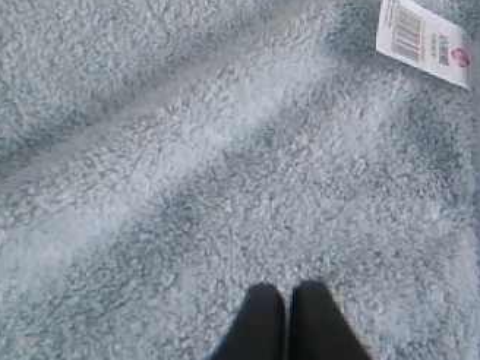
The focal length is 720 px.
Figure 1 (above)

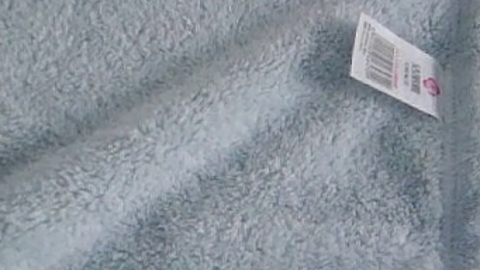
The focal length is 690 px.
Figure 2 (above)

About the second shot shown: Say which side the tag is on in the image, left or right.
right
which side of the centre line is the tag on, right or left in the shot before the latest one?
right
